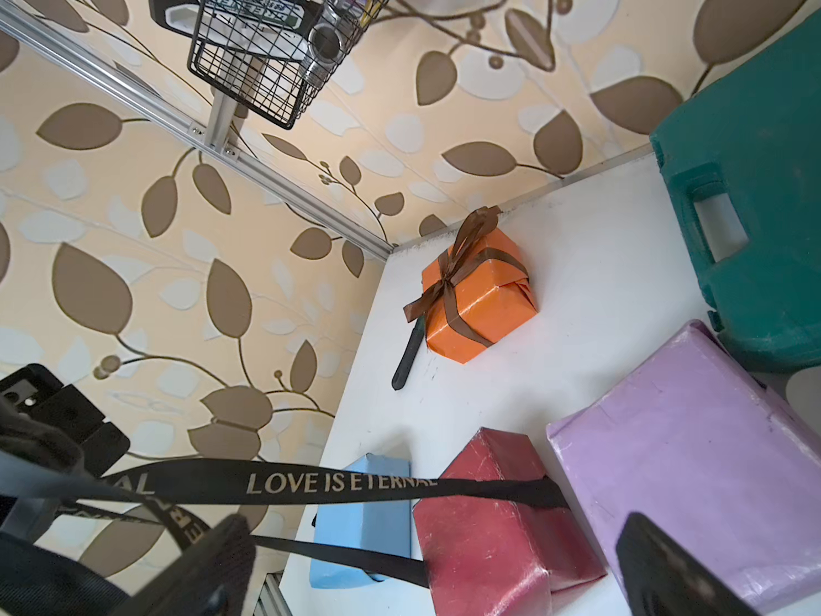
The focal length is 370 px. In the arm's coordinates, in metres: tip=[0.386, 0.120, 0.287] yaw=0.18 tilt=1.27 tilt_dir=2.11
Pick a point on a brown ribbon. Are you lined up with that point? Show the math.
Brown ribbon: at (455, 268)
Where the gripper would land if it went straight down: (751, 590)
Error right in the picture ≈ -0.171 m
Error up in the picture ≈ 0.344 m
Picture right, in the arm's axes = (cos(yaw), sin(yaw)) = (cos(0.18), sin(0.18)) = (0.984, 0.179)
Picture up, in the arm's axes = (-sin(yaw), cos(yaw)) = (-0.179, 0.984)
Move = error right × picture right + error up × picture up = -0.171 × (0.984, 0.179) + 0.344 × (-0.179, 0.984) = (-0.230, 0.308) m
Target = tip + move = (0.386, 0.120) + (-0.230, 0.308) = (0.156, 0.428) m
Length of the move = √((-0.230)² + 0.308²) = 0.384 m
Lined up (within 0.02 m)? 0.384 ≥ 0.02, so no
